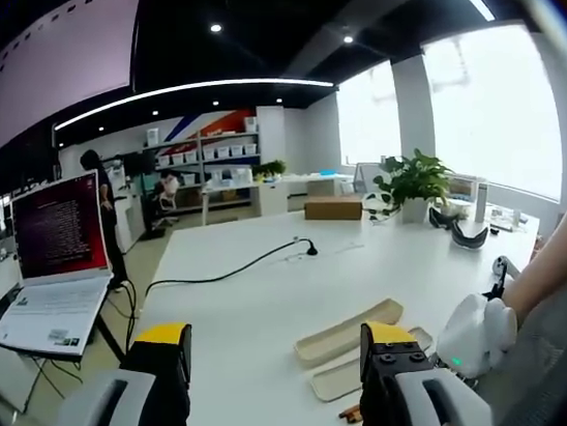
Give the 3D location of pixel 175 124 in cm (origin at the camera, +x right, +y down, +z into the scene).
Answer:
(-314.2, -260.5, 548.0)

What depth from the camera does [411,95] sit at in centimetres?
263.4

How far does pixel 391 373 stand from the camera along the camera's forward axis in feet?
0.191

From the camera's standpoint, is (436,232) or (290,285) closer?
(290,285)

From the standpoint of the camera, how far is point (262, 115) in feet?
19.433

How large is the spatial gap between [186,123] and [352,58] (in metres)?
4.682

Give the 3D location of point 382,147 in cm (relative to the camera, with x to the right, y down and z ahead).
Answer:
(180.9, -122.3, 362.6)

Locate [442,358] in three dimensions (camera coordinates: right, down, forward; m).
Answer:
(0.149, 0.132, 0.129)

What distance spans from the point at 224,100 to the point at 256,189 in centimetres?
371.5

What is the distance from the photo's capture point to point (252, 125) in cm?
588.1

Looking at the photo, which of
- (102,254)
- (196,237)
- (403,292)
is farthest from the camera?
(196,237)

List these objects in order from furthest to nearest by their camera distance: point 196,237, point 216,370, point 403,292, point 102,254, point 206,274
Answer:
point 196,237, point 206,274, point 403,292, point 102,254, point 216,370

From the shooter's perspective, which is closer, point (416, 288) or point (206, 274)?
point (416, 288)

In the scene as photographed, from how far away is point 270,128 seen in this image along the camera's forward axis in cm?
602.9

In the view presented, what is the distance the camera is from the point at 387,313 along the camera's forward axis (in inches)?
15.34

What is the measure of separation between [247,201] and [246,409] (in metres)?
5.468

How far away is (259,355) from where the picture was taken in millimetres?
328

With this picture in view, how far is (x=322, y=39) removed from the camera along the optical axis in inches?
106.70

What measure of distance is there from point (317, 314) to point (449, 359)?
331mm

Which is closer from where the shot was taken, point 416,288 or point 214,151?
point 416,288

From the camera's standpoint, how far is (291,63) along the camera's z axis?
3684 millimetres

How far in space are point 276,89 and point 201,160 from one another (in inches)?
110.58

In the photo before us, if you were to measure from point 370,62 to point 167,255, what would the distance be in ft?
14.823
